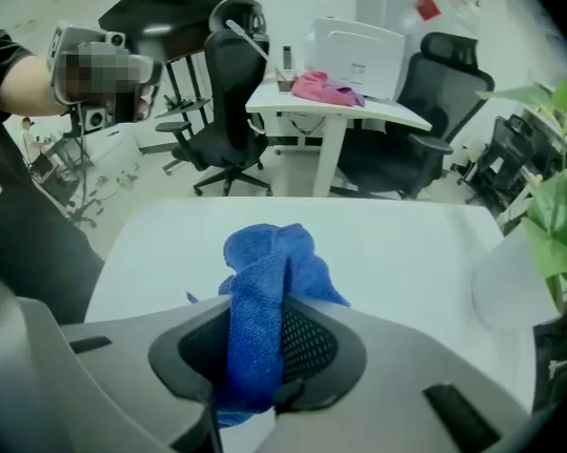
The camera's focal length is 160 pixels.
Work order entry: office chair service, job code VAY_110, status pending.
**For this image, determine the depth of the bunched cloth seen at column 275, row 259.**
0.098 metres

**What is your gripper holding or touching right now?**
A blue cloth

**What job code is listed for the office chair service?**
The job code listed is VAY_110.

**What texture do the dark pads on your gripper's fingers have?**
A fine grid of small bumps

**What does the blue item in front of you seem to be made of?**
It seems to be made of soft fabric, like a towel.

**Which is the closer of the two, the point at column 266, row 102 or the point at column 332, row 264?**
the point at column 332, row 264

